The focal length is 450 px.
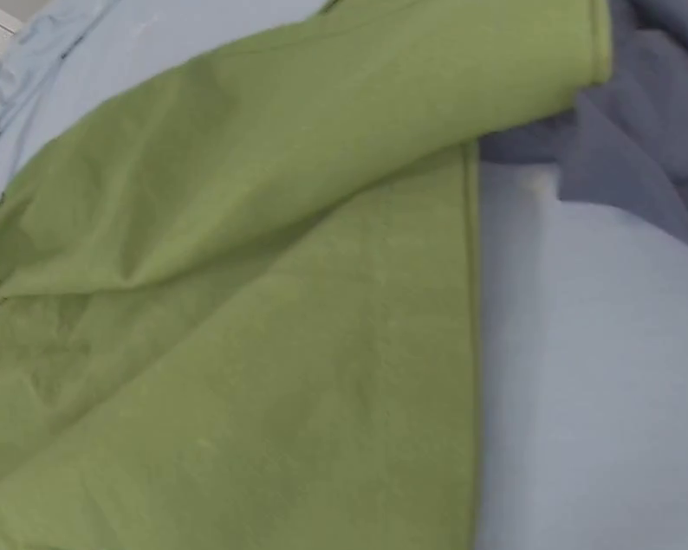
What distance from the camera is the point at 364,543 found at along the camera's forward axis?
0.105 metres

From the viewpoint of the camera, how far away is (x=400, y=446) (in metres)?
0.111

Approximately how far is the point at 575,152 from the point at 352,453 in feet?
0.314

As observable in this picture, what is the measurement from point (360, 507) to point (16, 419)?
9.32 inches

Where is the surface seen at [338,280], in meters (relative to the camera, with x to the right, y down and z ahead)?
(-0.002, 0.001, 0.139)

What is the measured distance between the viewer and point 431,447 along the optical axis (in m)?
0.108

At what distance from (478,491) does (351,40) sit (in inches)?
7.26

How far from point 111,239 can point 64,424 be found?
100 millimetres

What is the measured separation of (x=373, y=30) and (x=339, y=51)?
0.017 m

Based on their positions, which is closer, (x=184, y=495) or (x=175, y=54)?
(x=184, y=495)

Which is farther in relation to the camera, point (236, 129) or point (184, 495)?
point (236, 129)

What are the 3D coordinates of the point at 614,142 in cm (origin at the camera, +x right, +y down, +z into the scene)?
(6.0, -3.2, 9.6)

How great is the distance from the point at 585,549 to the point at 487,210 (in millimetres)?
100

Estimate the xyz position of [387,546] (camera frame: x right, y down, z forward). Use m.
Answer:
(0.013, 0.069, 0.102)

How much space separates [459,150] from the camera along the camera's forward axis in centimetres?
13.9

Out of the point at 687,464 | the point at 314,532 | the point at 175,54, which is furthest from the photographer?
the point at 175,54

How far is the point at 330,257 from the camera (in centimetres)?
14.4

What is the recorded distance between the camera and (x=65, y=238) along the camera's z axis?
0.244 m

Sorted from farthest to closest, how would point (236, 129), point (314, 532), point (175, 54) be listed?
1. point (175, 54)
2. point (236, 129)
3. point (314, 532)

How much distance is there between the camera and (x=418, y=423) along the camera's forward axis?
0.112 m

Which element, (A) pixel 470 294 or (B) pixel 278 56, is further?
(B) pixel 278 56

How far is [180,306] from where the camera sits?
19.4 cm

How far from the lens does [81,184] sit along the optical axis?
9.77 inches
